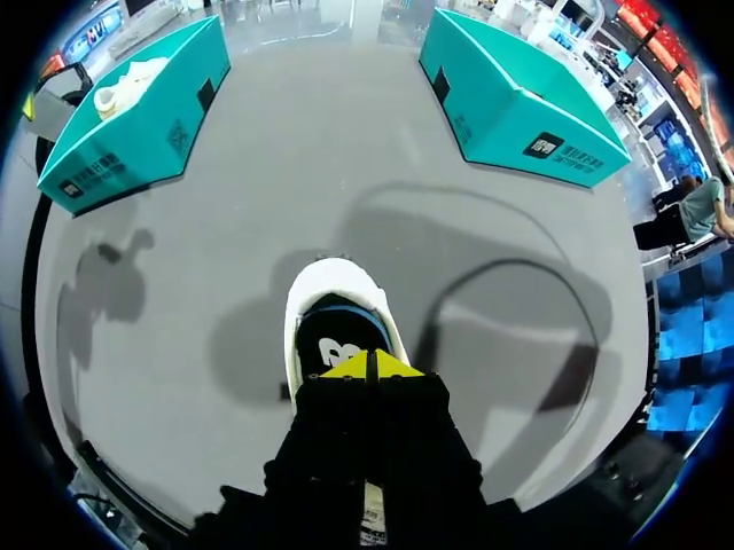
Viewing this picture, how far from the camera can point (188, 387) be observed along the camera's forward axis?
0.612 ft

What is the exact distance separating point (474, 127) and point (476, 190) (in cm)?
8.8

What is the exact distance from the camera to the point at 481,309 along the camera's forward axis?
0.827 ft

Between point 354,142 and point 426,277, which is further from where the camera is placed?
point 354,142

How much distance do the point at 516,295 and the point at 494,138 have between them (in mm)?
200

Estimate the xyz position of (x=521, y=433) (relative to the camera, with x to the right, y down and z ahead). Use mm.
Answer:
(202, 225, 217)

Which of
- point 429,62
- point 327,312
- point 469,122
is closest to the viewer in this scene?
point 327,312

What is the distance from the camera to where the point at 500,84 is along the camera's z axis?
7.33 inches

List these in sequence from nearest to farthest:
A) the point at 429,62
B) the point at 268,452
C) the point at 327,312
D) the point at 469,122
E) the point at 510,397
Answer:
the point at 327,312 < the point at 268,452 < the point at 510,397 < the point at 469,122 < the point at 429,62

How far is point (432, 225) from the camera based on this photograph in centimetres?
27.0

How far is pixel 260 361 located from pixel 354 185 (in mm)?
217

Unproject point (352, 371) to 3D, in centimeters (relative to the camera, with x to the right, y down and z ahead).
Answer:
(-0.7, 4.3, 9.2)

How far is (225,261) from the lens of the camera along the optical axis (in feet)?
0.752

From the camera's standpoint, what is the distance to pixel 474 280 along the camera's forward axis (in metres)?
0.260

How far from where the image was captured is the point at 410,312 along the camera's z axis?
9.51 inches

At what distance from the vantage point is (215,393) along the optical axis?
0.191 m

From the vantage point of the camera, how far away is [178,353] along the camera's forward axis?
0.195 m

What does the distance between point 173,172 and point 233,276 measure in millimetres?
188

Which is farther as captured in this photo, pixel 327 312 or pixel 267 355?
pixel 267 355

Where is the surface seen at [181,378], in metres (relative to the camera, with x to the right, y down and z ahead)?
(-0.209, 0.127, 0.188)

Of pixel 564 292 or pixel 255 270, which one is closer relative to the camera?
pixel 255 270

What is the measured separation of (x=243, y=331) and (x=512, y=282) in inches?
12.28

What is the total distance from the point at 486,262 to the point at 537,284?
0.298ft
